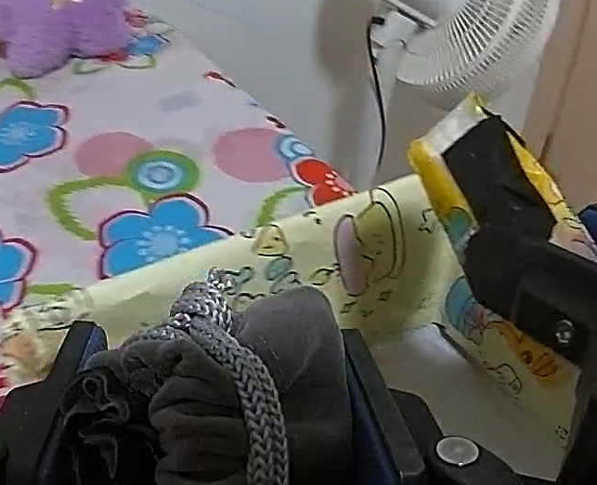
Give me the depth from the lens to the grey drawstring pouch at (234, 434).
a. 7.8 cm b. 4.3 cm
a

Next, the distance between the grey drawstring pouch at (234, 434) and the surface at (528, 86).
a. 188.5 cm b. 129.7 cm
b

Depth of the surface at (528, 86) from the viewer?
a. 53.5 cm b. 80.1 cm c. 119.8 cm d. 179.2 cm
c

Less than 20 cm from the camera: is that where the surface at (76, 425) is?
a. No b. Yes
b

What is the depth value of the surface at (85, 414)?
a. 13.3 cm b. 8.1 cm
b

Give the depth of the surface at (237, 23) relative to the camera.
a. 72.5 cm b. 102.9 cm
a

